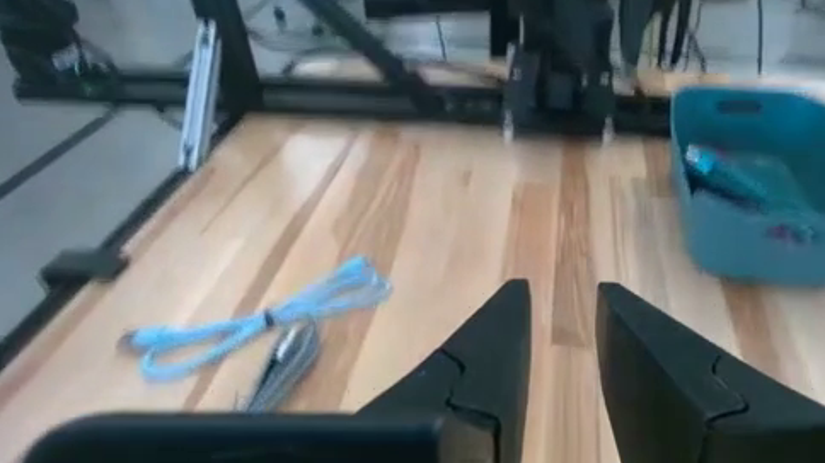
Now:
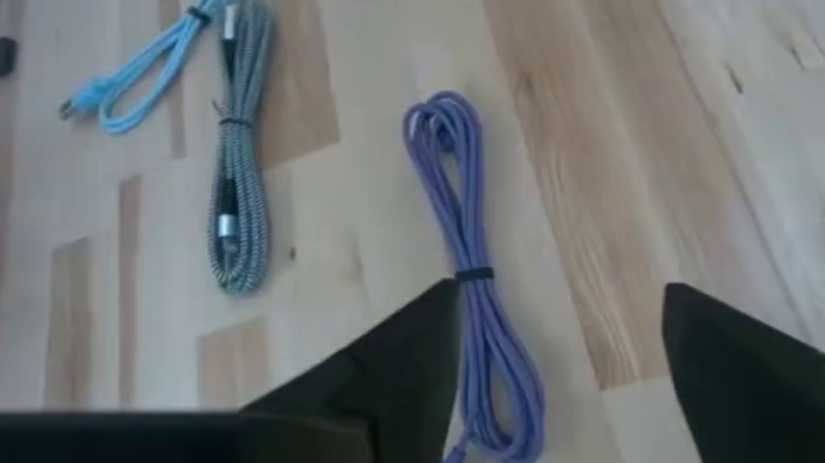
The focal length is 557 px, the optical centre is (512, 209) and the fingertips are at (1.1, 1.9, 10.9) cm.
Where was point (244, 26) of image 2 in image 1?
[294, 352]
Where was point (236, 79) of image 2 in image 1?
[263, 391]
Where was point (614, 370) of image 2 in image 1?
out of view
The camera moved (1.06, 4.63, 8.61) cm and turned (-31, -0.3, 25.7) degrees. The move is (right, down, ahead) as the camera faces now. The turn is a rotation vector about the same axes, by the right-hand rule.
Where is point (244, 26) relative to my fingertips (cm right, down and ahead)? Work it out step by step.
In image 1: (294, 352)
Lens distortion: small
With the camera's turn undone = (294, 352) rotated by (31, 0.3, -25.7) degrees = (319, 133)
Parallax in y = 133 - 26 = 107 px
Pixels from centre = 133 - 209 = -76 px
Depth = (focal length · move down - pixels from centre · move ahead) / parallax = (557 · 4.63 - (-76) · 8.61) / 107 = (2578.91 - (-654.36)) / 107 = 3233.27 / 107 = 30.2 cm
Right of the camera ≈ -14.7 cm
Down from the camera ≈ -10.1 cm
Offset = (right, down, depth) - fingertips = (-14.7, -10.1, 30.2) - (1.1, 1.9, 10.9) = (-15.8, -12.0, 19.3) cm
Between the fingers? no
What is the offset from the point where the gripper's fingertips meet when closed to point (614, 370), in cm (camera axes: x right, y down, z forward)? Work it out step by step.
In image 1: out of view, so can't triangulate
Depth ≈ 21.0 cm
Right of the camera = (x - centre x) · depth / focal length = (614 - 512) · 21.0 / 557 = 3.8 cm
Down from the camera = (y - centre y) · depth / focal length = (370 - 209) · 21.0 / 557 = 6.1 cm
Offset = (right, down, depth) - fingertips = (3.8, 6.1, 21.0) - (1.1, 1.9, 10.9) = (2.7, 4.2, 10.1) cm
Between the fingers? no
